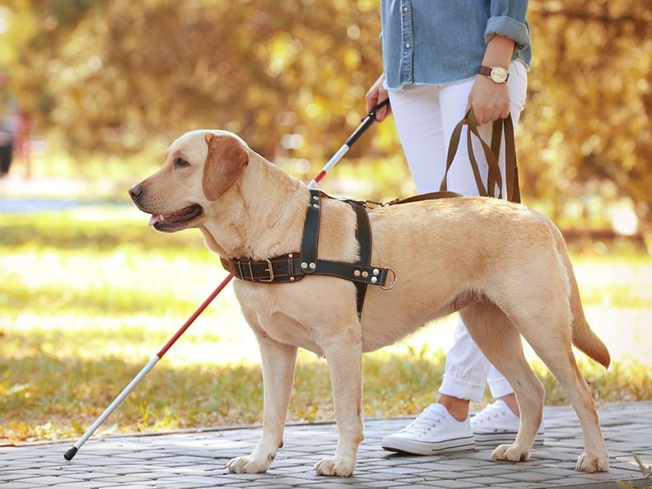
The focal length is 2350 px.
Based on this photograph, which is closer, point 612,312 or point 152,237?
point 612,312

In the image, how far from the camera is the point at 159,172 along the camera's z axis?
932 centimetres

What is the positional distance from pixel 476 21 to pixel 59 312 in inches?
446

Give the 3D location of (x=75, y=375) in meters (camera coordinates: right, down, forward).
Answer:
(-1.60, 0.84, 14.96)

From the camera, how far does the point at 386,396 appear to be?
44.9 feet

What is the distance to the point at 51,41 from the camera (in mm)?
39800

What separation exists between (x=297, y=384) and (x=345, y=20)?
13591mm

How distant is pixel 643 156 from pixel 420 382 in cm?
1065

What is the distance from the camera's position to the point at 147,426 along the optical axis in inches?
489

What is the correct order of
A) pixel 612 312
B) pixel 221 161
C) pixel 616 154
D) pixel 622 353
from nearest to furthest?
pixel 221 161 → pixel 622 353 → pixel 612 312 → pixel 616 154

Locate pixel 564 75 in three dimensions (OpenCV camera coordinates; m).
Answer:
(2.51, -1.78, 24.78)

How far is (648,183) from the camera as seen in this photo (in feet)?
81.6

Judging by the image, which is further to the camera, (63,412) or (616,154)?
(616,154)

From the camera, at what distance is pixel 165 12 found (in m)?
36.4

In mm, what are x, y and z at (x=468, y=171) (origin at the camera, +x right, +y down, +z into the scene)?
(666, -340, 10968)

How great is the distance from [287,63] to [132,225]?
11.2 metres

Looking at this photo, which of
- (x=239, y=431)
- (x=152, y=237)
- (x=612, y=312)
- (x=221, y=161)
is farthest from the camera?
(x=152, y=237)

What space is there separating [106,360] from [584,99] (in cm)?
1069

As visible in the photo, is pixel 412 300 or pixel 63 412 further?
pixel 63 412

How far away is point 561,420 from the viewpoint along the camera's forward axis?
12.3 m

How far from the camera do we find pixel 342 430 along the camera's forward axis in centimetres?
932

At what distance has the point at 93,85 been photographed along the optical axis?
3971 cm

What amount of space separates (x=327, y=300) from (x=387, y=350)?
27.7 ft
